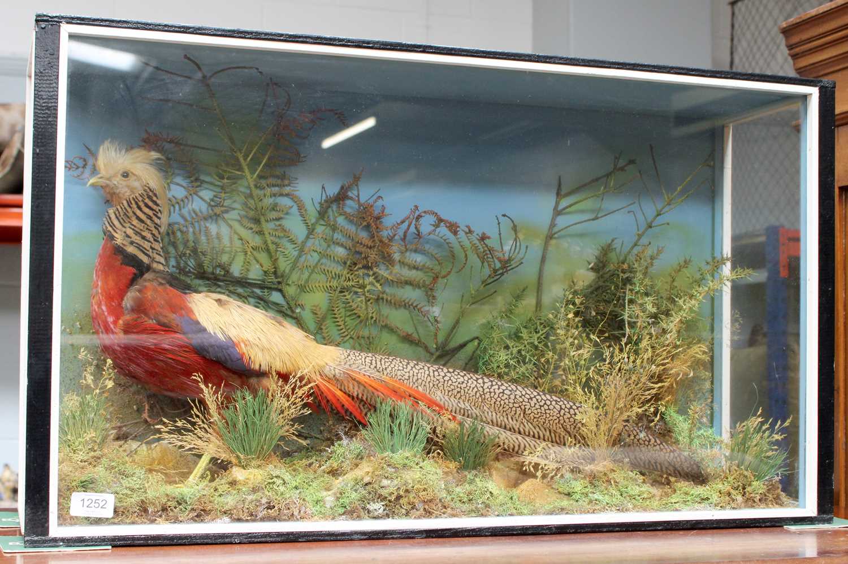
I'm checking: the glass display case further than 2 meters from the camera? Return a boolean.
false
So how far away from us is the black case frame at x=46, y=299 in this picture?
1.32 meters
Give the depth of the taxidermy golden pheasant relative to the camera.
1.49 meters
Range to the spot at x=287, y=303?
1.51 meters
